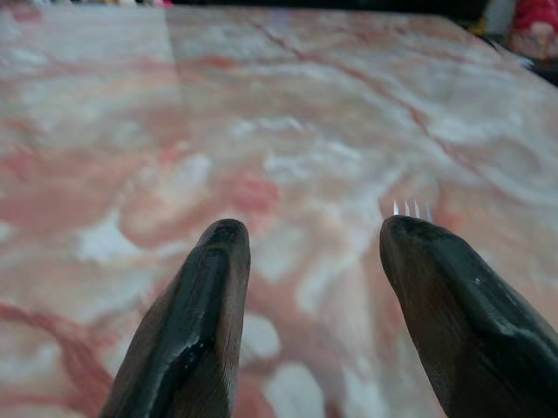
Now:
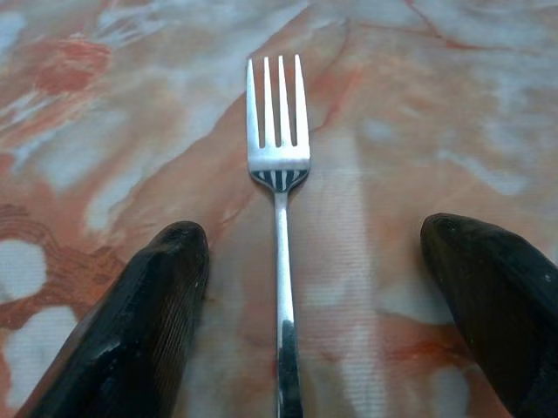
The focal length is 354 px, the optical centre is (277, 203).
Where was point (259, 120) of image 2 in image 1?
hidden
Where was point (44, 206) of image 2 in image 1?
[264, 292]
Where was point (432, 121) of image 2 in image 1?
[520, 254]
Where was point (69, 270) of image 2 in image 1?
[296, 338]
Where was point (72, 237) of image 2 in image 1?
[291, 315]
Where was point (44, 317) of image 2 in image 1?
[289, 370]
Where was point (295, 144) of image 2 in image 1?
hidden
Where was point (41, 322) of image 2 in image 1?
[287, 373]
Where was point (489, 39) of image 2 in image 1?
[541, 201]
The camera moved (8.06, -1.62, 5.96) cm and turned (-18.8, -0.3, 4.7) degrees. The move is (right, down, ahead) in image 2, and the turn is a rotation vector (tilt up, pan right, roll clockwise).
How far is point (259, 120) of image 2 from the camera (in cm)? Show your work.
Match in image 1: hidden, so can't triangulate
Estimated depth ~ 14.4 cm
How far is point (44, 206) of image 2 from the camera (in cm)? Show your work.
Match in image 1: (264, 292)
Lens distortion: small
With the camera's turn undone = (264, 292) rotated by (18.8, 0.3, -4.7) degrees = (269, 175)
Shift in x = 269 - 44 = 225 px
Pixels from centre = 269 - 277 = -8 px
Depth = (focal length * move right - pixels from centre * move ahead) / shift = (354 * 8.06 - (-8) * 5.96) / 225 = (2853.24 - (-47.68)) / 225 = 2900.92 / 225 = 12.9 cm
